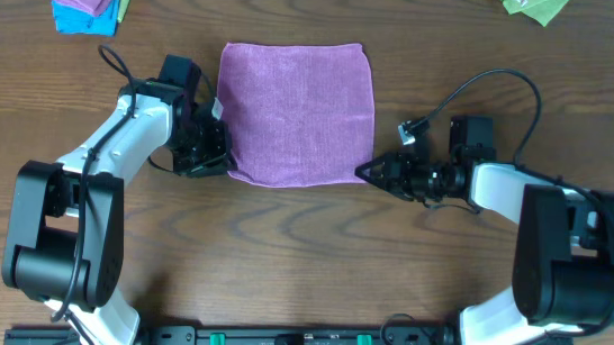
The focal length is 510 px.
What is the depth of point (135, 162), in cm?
56.1
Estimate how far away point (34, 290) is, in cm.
47.3
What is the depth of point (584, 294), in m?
0.452
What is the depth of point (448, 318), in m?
0.730
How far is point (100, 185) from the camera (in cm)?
46.0
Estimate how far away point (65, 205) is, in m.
0.498
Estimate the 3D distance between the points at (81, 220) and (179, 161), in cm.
36.3
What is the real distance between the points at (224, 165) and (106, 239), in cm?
35.5
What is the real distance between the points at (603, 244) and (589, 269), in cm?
5.4
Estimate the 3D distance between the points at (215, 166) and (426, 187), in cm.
33.3
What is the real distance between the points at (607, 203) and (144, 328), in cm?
59.2
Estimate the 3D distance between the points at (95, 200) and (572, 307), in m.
0.434
